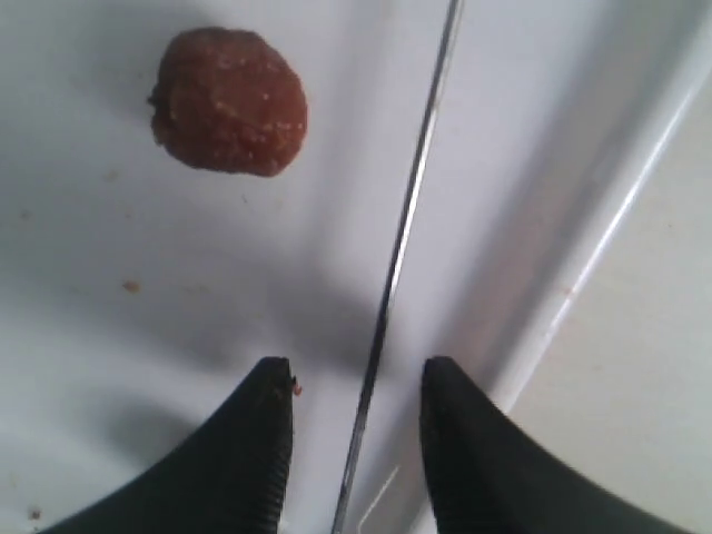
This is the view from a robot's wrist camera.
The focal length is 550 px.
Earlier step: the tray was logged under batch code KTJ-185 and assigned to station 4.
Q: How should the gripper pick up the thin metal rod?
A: Close the jaws across its thickness, gently.
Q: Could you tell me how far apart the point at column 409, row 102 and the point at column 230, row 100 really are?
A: 0.041 m
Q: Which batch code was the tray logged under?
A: The tray was logged under batch code KTJ-185.
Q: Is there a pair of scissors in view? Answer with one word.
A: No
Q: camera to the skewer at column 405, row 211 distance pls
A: 0.120 m
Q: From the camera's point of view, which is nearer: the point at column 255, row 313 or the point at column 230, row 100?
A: the point at column 230, row 100
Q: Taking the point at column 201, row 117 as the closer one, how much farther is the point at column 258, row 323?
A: 0.046 m
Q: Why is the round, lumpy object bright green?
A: It isn't green; it's reddish-brown.
